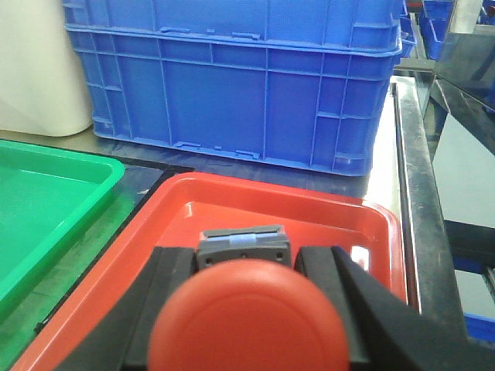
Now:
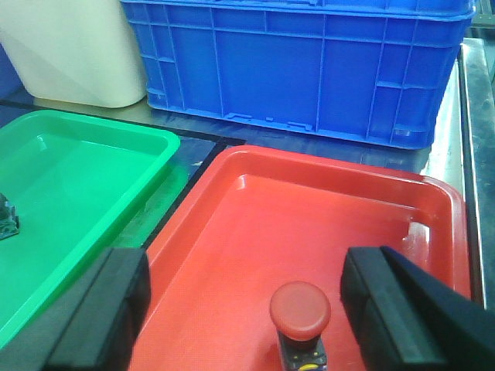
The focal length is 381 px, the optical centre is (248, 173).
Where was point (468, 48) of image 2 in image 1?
[402, 85]
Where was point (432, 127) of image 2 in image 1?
[370, 154]
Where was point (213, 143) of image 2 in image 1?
[161, 171]
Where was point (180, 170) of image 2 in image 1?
[125, 198]
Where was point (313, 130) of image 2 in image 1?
[260, 158]
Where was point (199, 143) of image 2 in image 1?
[147, 171]
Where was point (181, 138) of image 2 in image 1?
[127, 166]
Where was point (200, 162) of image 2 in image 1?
[146, 190]
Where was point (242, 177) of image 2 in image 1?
[189, 204]
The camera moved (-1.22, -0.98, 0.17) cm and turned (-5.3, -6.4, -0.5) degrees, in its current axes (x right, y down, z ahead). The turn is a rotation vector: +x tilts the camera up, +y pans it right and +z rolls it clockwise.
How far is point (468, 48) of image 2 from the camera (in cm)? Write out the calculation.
Match in image 1: (402, 85)
Lens distortion: small
With the camera's turn undone = (402, 85) rotated by (5.3, 6.4, 0.5) degrees = (460, 43)
Parallax in x = 460 - 468 = -8 px, too small to triangulate
Estimated depth: about 65.9 cm
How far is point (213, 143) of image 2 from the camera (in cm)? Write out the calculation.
Match in image 1: (161, 171)
Lens distortion: small
With the camera's turn undone = (161, 171) rotated by (5.3, 6.4, 0.5) degrees = (205, 135)
Parallax in x = 205 - 213 = -8 px, too small to triangulate
Estimated depth: about 51.9 cm
